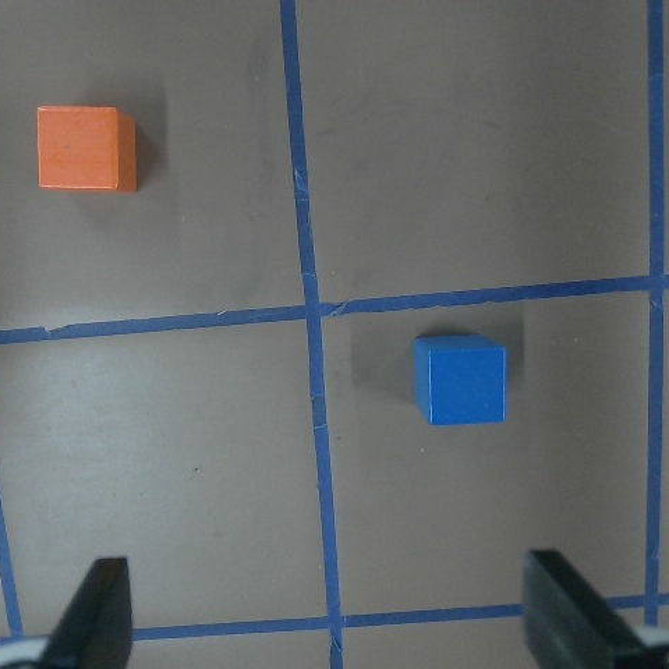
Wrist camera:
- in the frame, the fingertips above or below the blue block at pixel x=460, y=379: below
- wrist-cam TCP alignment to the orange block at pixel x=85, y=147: left 0.13 metres, up 0.14 metres
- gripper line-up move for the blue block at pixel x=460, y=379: right 0.10 metres, up 0.00 metres
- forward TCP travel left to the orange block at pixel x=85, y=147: 0.25 metres
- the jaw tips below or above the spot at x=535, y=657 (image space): above
